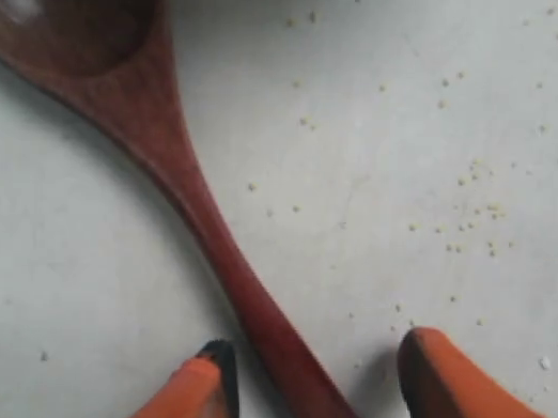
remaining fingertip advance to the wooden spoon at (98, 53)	1.2 centimeters
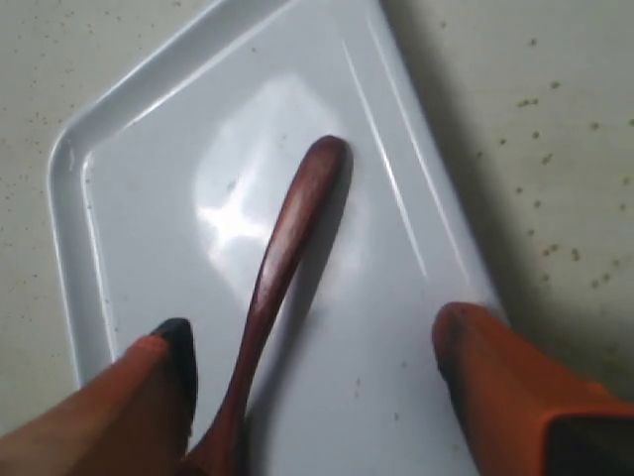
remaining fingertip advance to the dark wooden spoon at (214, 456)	3.3 centimeters
